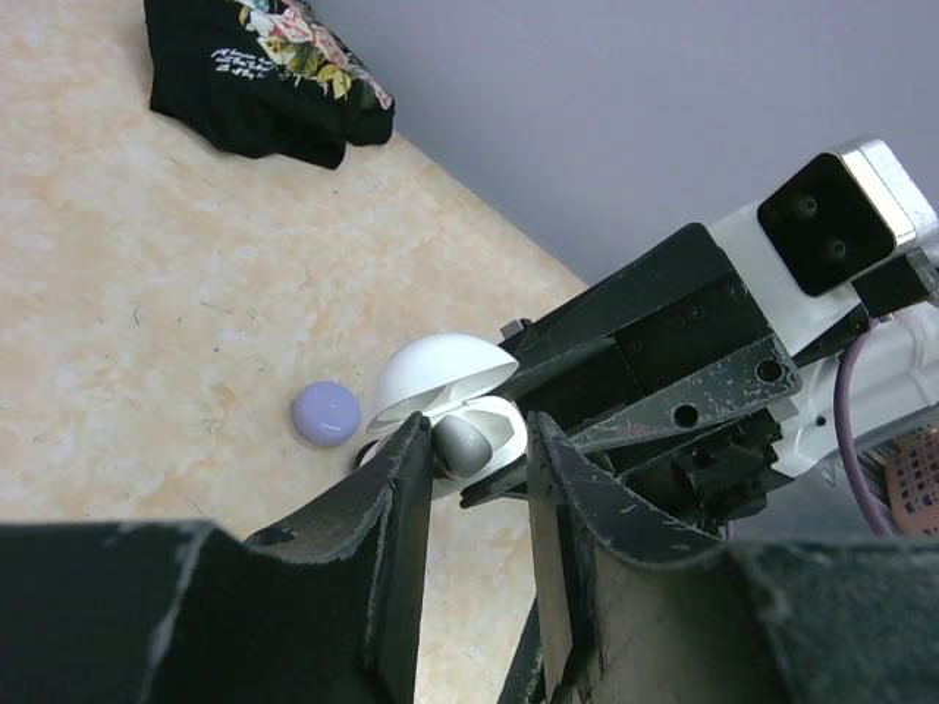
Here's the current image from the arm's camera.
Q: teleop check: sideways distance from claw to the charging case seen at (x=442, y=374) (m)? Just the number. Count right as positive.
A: -0.010
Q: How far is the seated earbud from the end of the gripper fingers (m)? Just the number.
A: 0.008
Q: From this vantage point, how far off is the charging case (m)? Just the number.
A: 0.149
